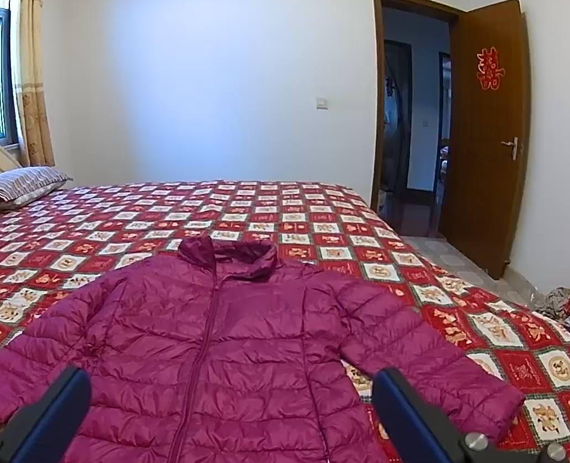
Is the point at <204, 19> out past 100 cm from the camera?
Yes.

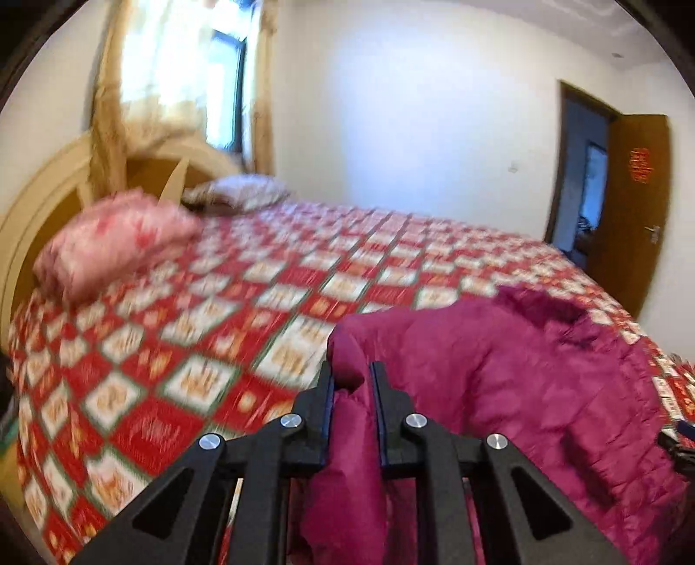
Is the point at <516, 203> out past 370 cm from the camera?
No.

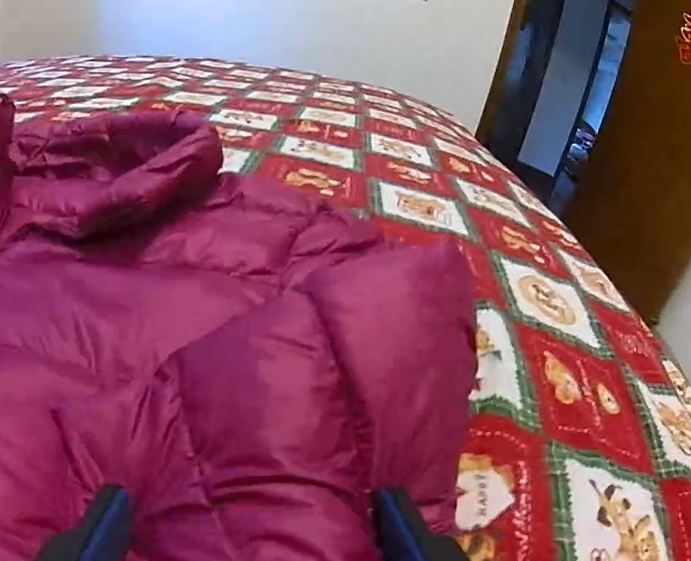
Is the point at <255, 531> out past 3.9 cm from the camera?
Yes.

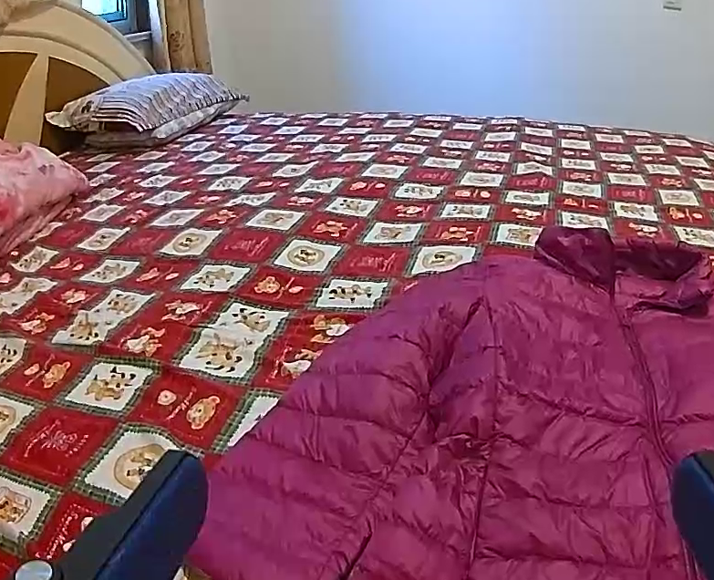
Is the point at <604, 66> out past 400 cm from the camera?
No.

